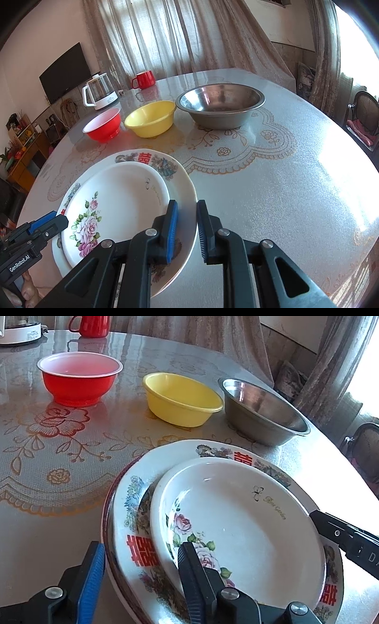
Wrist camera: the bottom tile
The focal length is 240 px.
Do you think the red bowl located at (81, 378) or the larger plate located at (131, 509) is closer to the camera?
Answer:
The larger plate
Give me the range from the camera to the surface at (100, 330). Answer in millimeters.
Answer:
582 mm
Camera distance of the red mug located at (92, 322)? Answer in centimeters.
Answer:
55.5 cm
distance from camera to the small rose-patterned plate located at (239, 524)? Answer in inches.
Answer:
7.7 in
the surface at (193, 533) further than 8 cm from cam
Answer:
Yes
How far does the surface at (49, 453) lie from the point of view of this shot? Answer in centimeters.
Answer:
20.2 cm
